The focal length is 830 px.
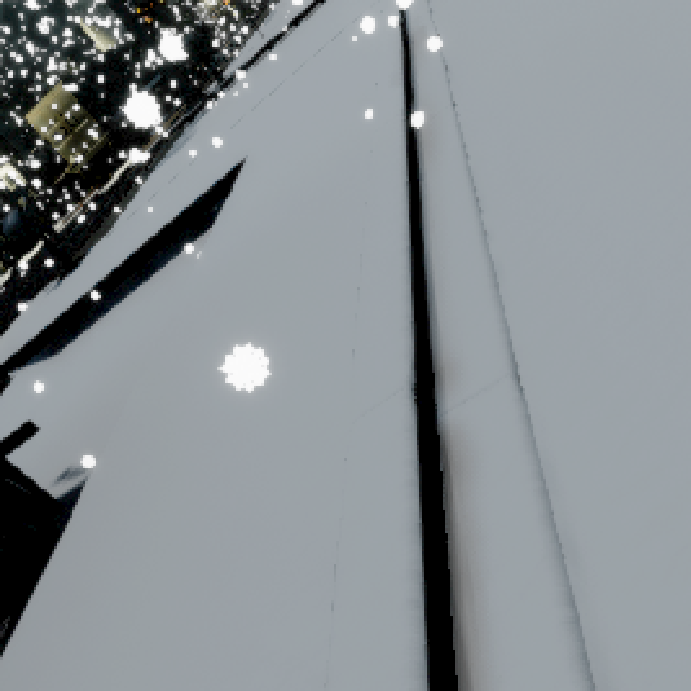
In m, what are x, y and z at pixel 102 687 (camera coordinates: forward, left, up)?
(3.44, 1.07, -1.50)

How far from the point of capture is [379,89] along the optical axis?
9732 millimetres

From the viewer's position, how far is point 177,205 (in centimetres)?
1491

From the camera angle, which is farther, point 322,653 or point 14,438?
point 14,438

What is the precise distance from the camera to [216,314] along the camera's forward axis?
7212mm

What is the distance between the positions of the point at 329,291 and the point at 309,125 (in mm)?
6406

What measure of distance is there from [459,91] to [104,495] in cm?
530

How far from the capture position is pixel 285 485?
3763 mm

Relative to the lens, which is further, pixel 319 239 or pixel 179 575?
pixel 319 239

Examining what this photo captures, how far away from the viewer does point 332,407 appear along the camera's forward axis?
4.08 meters

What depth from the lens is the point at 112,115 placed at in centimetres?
4293

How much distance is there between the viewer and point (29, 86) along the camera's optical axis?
5917cm

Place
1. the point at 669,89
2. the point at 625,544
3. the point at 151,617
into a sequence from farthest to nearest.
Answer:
the point at 669,89 > the point at 151,617 > the point at 625,544

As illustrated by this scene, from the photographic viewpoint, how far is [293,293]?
20.0ft

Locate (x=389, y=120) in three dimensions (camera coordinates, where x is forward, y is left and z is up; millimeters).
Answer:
(8218, -418, 1992)

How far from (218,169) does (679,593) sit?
13.3m

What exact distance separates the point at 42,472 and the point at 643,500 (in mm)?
8068

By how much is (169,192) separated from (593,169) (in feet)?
44.2

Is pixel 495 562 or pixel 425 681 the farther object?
pixel 495 562

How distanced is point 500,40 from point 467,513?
7.07 m

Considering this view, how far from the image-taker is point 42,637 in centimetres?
430

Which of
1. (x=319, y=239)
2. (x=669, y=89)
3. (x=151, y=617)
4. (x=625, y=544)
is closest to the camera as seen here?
(x=625, y=544)

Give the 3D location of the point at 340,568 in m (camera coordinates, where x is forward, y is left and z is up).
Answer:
(2.87, 0.02, -0.80)
